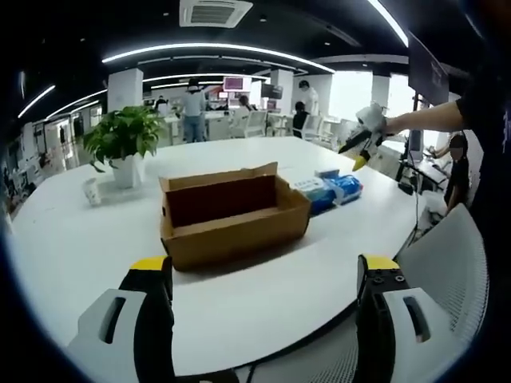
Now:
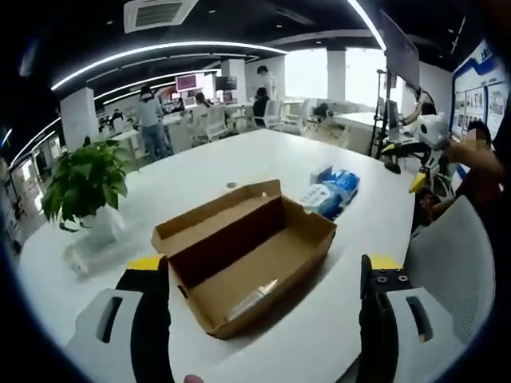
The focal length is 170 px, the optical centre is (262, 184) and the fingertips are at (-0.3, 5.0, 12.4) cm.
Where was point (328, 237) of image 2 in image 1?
[300, 209]
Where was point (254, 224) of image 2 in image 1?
[245, 191]
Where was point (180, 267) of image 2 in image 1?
[174, 203]
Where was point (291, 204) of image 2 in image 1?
[281, 182]
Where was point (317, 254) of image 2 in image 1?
[287, 223]
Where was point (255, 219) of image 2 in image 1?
[247, 186]
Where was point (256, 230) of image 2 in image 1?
[246, 197]
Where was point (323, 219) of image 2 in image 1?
[302, 196]
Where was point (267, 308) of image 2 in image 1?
[228, 253]
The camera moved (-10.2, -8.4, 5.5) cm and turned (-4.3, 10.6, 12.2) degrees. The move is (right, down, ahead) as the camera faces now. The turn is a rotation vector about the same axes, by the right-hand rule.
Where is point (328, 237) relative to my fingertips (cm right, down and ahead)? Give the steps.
Match in image 1: (300, 209)
Lens distortion: too large to triangulate
Depth ≈ 28.6 cm
Right of the camera ≈ 12.2 cm
Down from the camera ≈ 9.7 cm
From the fingertips = (right, down, depth) − fingertips = (12.2, 9.7, 28.6) − (-0.3, 5.0, 12.4) = (12.5, 4.7, 16.2) cm
Would the fingertips close on that exact spot? no
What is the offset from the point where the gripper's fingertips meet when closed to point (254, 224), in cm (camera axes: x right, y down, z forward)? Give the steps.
Match in image 1: (245, 191)
Lens distortion: small
With the camera's turn undone = (245, 191) rotated by (4.3, -10.6, -12.2) degrees = (213, 185)
Parallax in x = 213 − 254 = -41 px
Pixels from centre = 213 − 262 = -49 px
Depth = (focal length × move right − pixels from centre × move ahead) ÷ parallax = (170 × (-10.2) − (-49) × 5.5) ÷ (-41) = (-1734 − (-269.5)) ÷ (-41) = -1464.5 ÷ (-41) = 35.7 cm
Right of the camera ≈ -1.8 cm
Down from the camera ≈ 8.5 cm
From the fingertips = (right, down, depth) − fingertips = (-1.8, 8.5, 35.7) − (-0.3, 5.0, 12.4) = (-1.5, 3.5, 23.3) cm
Would the fingertips close on that exact spot? no
